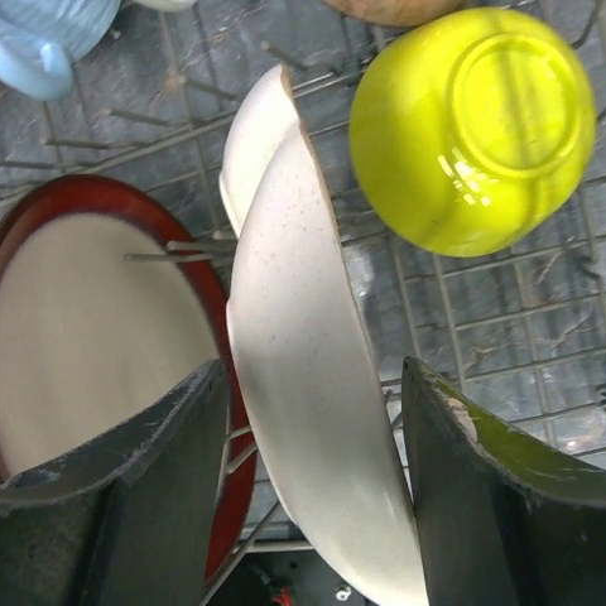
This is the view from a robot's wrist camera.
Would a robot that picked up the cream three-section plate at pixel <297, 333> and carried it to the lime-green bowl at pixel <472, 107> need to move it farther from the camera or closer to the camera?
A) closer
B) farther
B)
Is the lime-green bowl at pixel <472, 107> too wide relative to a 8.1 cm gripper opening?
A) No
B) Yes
B)
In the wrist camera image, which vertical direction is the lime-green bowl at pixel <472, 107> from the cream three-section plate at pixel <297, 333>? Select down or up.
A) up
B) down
A)
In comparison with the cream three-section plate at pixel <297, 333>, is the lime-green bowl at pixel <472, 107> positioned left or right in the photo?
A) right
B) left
A)
